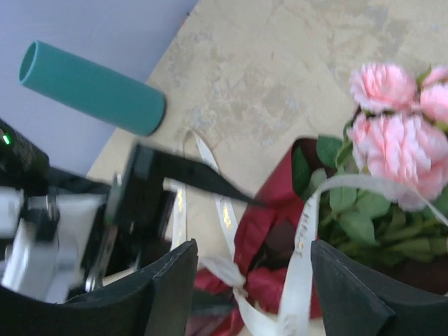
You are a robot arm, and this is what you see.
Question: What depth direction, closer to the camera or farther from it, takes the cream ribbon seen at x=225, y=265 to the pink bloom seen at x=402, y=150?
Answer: Closer.

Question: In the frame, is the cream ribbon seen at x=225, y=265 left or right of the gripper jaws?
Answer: Left.

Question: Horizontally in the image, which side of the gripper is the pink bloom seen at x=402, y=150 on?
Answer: Right.

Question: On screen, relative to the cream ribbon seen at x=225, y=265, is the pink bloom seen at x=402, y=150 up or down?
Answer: Up.

